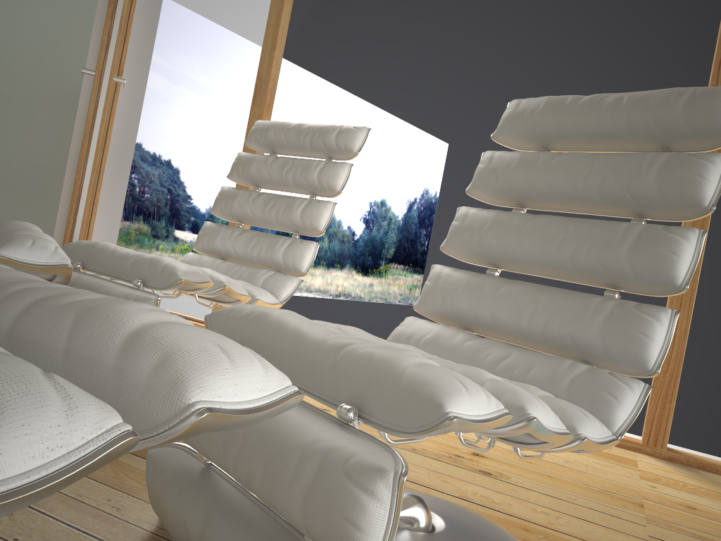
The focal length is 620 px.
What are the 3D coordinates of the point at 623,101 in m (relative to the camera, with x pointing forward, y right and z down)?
(1.32, 0.56, -0.32)

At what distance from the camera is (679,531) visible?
1.49 m

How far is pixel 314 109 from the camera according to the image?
282 centimetres

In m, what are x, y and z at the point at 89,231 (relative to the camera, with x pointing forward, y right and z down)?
(3.31, -1.44, -0.11)

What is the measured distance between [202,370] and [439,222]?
7.19ft

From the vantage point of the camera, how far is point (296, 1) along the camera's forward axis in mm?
2900

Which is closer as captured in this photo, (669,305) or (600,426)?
(600,426)

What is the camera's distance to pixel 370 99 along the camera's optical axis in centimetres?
272

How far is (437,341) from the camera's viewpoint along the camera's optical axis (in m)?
1.28

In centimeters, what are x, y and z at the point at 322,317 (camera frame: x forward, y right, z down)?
(274, -17, 29)

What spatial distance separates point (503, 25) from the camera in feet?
8.28

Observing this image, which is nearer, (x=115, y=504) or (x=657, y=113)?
(x=115, y=504)

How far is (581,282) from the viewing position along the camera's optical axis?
4.14 ft

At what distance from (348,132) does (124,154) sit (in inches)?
70.3

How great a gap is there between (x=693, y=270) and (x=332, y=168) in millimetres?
1354

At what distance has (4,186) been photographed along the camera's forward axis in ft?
10.9

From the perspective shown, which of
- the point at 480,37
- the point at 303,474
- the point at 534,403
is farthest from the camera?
the point at 480,37

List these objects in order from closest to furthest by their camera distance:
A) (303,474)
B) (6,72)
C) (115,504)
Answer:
(303,474) < (115,504) < (6,72)

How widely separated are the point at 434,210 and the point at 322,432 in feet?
6.27

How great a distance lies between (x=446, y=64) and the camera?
260 cm

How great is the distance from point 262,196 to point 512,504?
137cm

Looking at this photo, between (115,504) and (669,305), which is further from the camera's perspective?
(669,305)

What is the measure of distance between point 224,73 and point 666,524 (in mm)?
19375
